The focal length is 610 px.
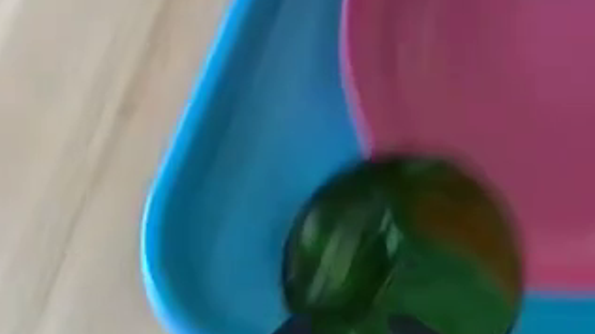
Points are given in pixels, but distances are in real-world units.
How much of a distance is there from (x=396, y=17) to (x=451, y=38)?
0.118 ft

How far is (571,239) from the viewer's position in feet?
1.104

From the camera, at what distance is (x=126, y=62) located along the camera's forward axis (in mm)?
315

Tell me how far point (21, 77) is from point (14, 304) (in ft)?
0.369

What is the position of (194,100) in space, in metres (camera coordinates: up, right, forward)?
(0.031, -0.050, 0.299)

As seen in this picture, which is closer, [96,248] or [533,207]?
[96,248]

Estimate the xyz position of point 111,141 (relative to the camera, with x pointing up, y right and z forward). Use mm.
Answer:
(12, -94, 311)

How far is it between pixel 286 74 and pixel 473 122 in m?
0.107

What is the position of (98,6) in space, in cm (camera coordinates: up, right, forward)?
(8.0, -10.0, 31.5)

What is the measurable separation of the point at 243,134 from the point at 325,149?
0.044 meters

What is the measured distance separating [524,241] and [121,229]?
0.711ft

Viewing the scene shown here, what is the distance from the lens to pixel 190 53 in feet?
1.054

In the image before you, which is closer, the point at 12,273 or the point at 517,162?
the point at 12,273

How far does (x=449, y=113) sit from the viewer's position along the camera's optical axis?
0.337 meters

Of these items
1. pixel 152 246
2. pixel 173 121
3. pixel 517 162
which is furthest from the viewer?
pixel 517 162

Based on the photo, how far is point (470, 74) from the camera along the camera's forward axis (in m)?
0.342

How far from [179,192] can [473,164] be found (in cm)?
16.1

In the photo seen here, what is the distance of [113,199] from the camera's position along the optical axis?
30.9 cm

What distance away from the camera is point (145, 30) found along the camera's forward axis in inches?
12.52

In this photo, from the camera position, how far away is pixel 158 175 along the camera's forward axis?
1.028ft

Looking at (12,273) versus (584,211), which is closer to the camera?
(12,273)

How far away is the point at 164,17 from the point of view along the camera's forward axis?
1.051 feet

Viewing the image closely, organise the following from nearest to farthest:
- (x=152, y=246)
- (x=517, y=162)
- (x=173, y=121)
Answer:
1. (x=152, y=246)
2. (x=173, y=121)
3. (x=517, y=162)
